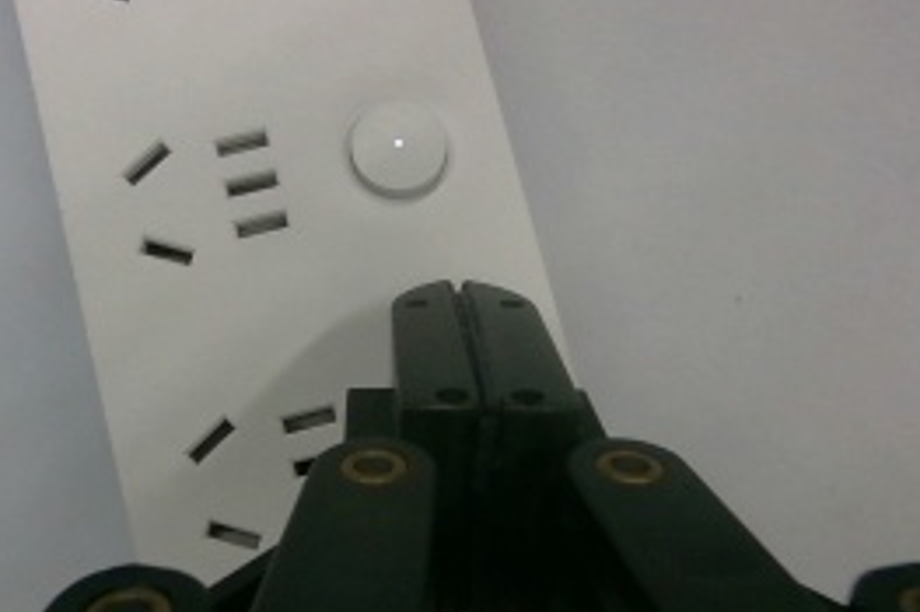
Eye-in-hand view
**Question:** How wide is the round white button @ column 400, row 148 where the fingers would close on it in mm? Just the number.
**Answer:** 15

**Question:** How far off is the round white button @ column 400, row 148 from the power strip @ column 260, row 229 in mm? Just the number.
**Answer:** 25

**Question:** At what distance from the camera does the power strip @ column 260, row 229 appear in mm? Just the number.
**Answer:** 117

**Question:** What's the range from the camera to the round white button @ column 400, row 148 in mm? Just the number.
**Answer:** 116

